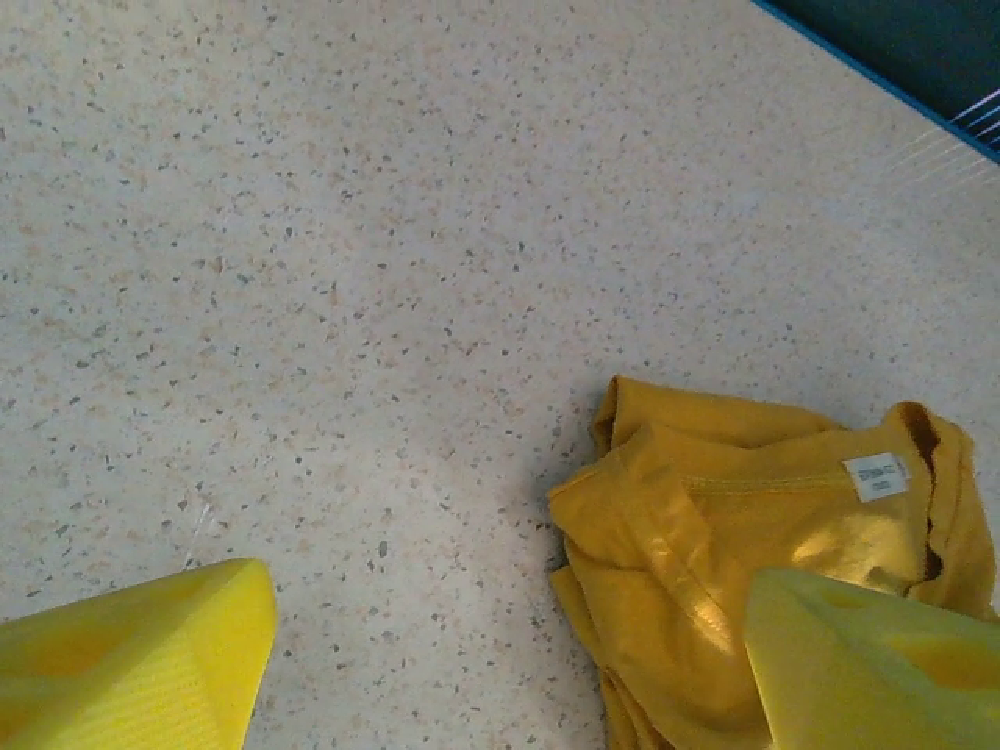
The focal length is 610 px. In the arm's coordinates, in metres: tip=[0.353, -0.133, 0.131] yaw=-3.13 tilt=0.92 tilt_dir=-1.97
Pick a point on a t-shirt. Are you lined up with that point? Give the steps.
T-shirt: at (735, 532)
Where the gripper would land if lowered vertically: (332, 593)
Gap right in the image ~ 0.133 m
Gap up in the image ~ 0.022 m
Image right, in the arm's axes = (cos(yaw), sin(yaw)) = (cos(-3.13), sin(-3.13)) = (-1.000, -0.012)
Image up, in the arm's axes = (-sin(yaw), cos(yaw)) = (0.012, -1.000)
Move = gap right * image right + gap up * image up = 0.133 * (-1.000, -0.012) + 0.022 * (0.012, -1.000) = (-0.133, -0.024) m
Goal = tip + move = (0.353, -0.133) + (-0.133, -0.024) = (0.220, -0.157) m
Length of the move = sqrt((-0.133)**2 + (-0.024)**2) = 0.135 m
Lined up (within 0.02 m)? 0.135 >= 0.02, so no
